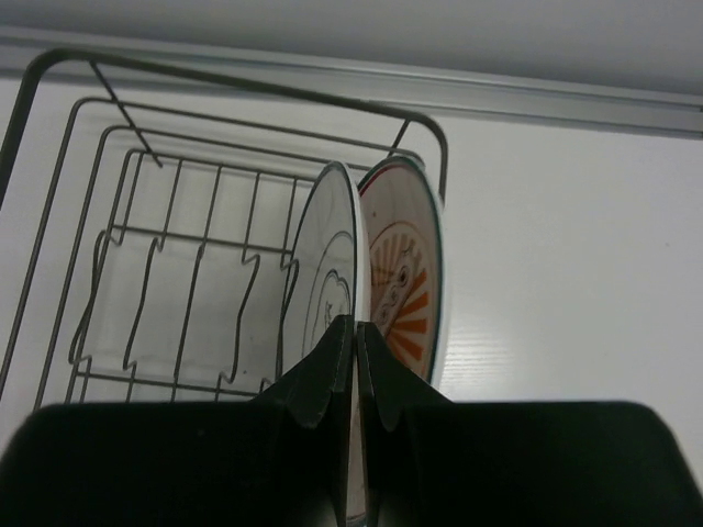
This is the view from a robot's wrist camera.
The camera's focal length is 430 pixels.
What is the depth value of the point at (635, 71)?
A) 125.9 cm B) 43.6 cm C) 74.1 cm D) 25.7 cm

B

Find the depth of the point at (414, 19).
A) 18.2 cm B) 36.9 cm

B

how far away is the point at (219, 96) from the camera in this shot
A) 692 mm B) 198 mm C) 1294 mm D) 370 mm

D

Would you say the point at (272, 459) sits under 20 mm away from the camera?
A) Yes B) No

B

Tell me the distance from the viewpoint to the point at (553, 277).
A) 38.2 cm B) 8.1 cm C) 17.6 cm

A

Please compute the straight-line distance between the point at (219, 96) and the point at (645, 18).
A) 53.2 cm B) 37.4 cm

B

